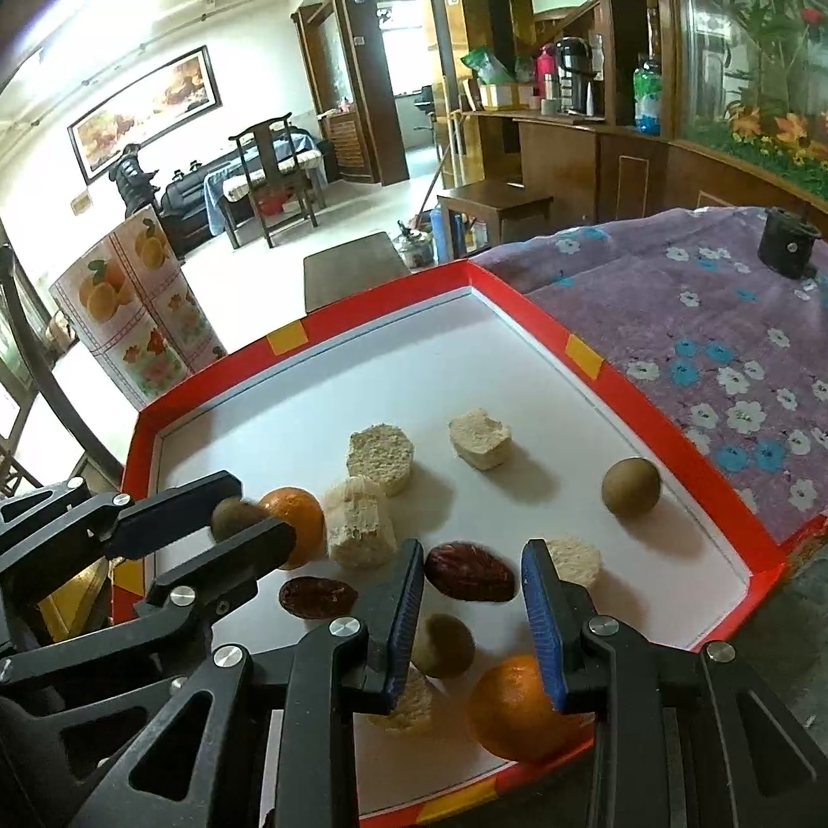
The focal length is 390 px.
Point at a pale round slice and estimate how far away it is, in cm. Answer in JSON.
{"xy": [379, 449], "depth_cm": 16.2}
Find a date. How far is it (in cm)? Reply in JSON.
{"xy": [460, 571], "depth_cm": 11.6}
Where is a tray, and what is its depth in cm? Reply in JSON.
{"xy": [421, 349], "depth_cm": 22.9}
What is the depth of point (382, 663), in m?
0.070
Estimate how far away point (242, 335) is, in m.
1.600
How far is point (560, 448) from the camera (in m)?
0.174
